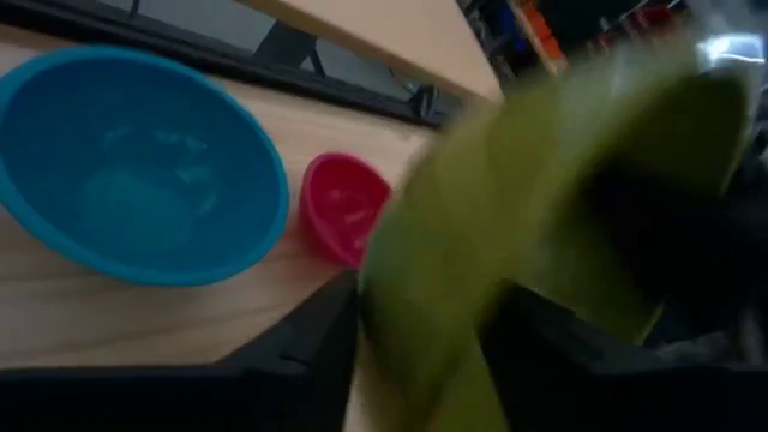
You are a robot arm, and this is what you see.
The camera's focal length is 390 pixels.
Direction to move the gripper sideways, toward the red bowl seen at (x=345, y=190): left.
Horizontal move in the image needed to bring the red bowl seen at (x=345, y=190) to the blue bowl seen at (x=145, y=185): left.
